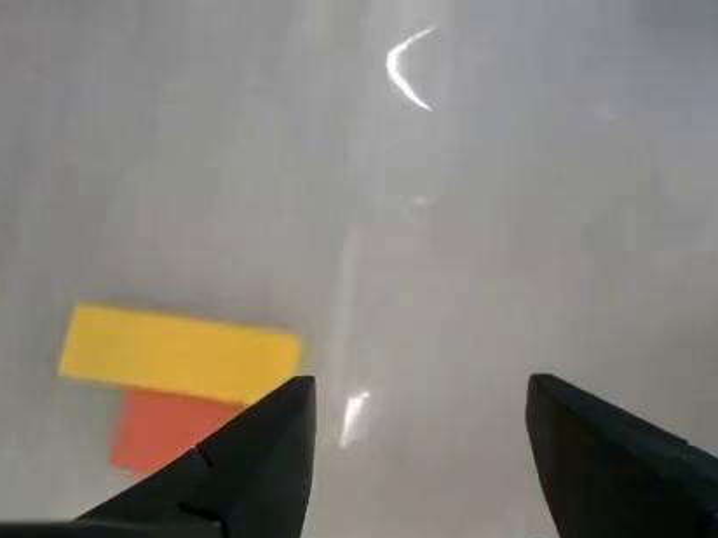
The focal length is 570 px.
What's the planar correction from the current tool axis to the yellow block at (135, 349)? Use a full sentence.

To line the gripper up with the yellow block at (135, 349) in its own frame, it should move 103 mm left and 33 mm down.

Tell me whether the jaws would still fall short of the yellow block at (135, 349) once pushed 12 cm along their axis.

nope

